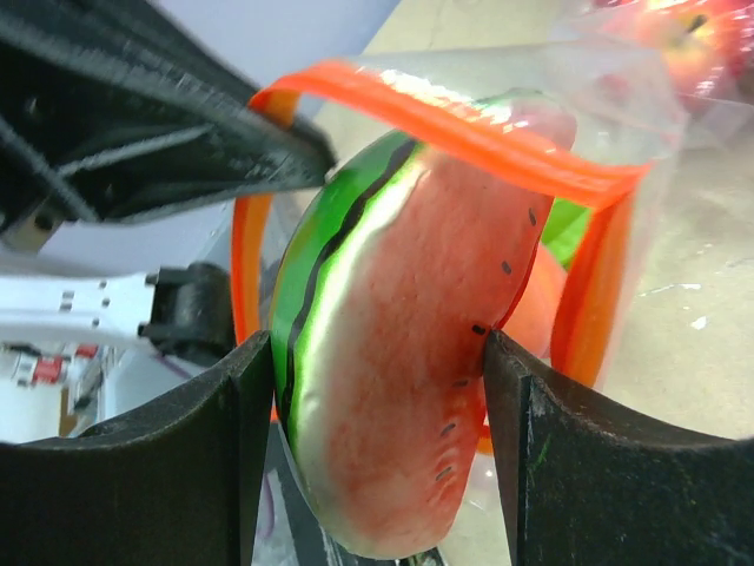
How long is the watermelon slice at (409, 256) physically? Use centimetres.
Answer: About 9.5 centimetres.
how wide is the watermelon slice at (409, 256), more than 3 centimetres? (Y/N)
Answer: Y.
